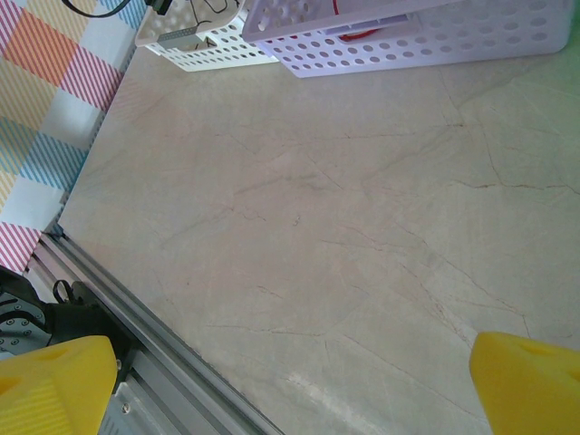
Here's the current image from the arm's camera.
By my estimate, the aluminium rail at (153,349) is 40.2cm from the camera.
Between the point at (478,379) and the point at (468,84), the one closer to the camera is the point at (478,379).
When the point at (306,217) and the point at (81,358) are compared by distance to the camera, the closer is the point at (81,358).
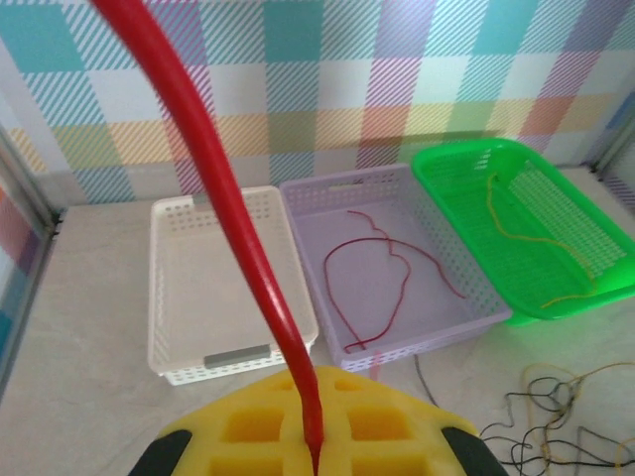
By my estimate, the point at (113,257) is 65.6cm from the camera.
Between the point at (483,360) and the point at (524,282), the one closer to the camera is the point at (483,360).
When the point at (117,394) and the point at (487,238) are compared by distance to the camera, the closer is the point at (117,394).
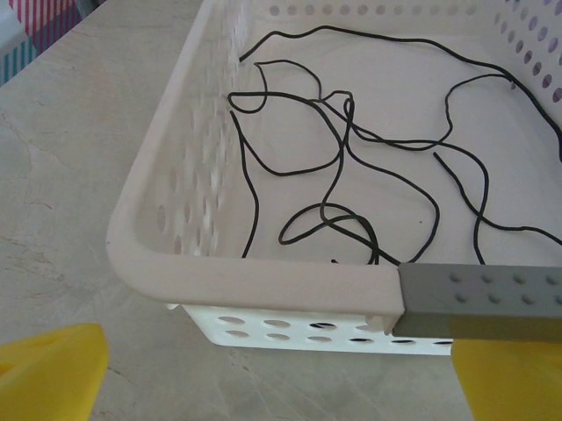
By my estimate, the point at (519,326) is 6.6cm from the camera.
Between the point at (358,369) and the grey studded bar at (484,303), the one closer to the camera is the grey studded bar at (484,303).
When the point at (438,75) and the point at (252,220) are compared by distance to the camera, the closer is the point at (252,220).
